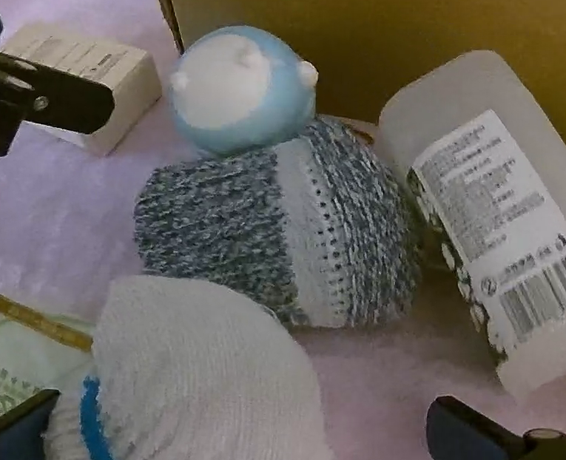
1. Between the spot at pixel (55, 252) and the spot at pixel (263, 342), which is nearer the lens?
the spot at pixel (263, 342)
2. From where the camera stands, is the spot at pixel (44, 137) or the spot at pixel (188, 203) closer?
the spot at pixel (188, 203)
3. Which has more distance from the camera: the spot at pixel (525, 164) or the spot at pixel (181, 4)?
the spot at pixel (181, 4)
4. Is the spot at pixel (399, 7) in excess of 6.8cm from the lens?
yes
